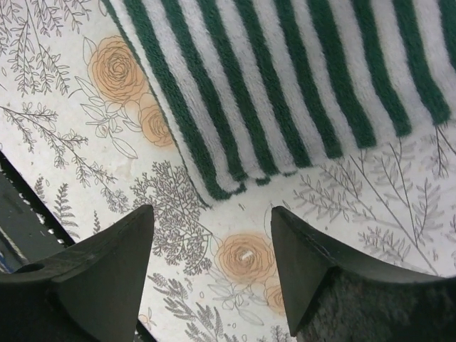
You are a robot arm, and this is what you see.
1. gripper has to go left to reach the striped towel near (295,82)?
No.
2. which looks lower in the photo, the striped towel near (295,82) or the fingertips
The fingertips.
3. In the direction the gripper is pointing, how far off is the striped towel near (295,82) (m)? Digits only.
0.052
